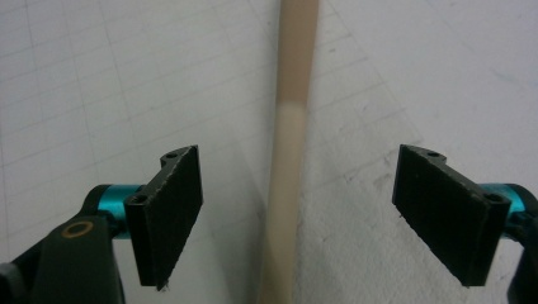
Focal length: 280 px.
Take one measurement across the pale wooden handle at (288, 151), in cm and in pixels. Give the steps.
Real size ~ 1.5 cm
Edge pixels: (273, 150), (303, 153)
Size in pixels = sqrt((303 - 273)**2 + (153 - 150)**2) = 30 px
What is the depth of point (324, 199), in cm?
13.7
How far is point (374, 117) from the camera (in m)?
0.152
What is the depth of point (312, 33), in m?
0.171
